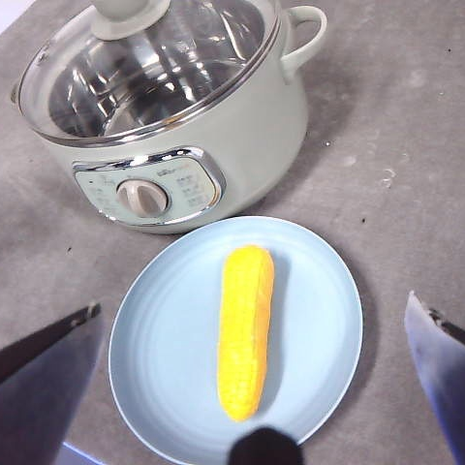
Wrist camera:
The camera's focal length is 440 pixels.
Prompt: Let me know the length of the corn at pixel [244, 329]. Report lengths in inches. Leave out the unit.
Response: 5.1

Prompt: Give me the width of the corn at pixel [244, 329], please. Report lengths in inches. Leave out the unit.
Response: 1.4

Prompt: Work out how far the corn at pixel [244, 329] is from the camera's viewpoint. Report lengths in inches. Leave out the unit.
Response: 12.4

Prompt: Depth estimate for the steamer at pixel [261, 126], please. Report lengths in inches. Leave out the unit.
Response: 13.9

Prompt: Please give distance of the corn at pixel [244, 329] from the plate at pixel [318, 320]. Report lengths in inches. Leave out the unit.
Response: 2.4

